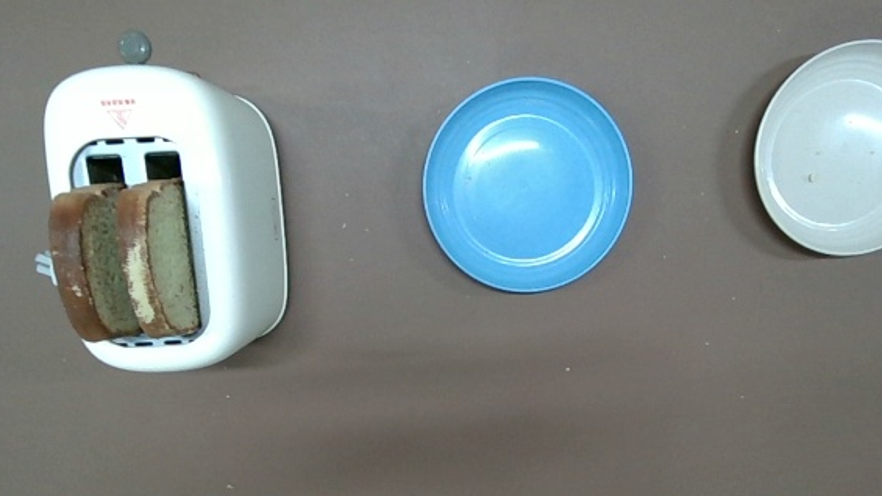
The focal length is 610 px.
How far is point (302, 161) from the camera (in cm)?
58.1
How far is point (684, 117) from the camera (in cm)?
58.2
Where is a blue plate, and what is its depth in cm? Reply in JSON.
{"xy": [528, 183], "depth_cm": 58.3}
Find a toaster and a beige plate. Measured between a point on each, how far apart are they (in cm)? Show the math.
Toaster: pixel (239, 212), depth ≈ 45.2 cm
Beige plate: pixel (848, 147), depth ≈ 58.4 cm
Gap across the image ≈ 55.6 cm
Depth gap = 58.4 - 45.2 = 13.2 cm
Distance = sqrt(gap across the image^2 + depth gap^2) = sqrt(55.6^2 + 13.2^2) = 57.1 cm
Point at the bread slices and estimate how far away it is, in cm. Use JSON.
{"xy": [125, 258], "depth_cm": 37.2}
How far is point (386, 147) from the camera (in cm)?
58.0
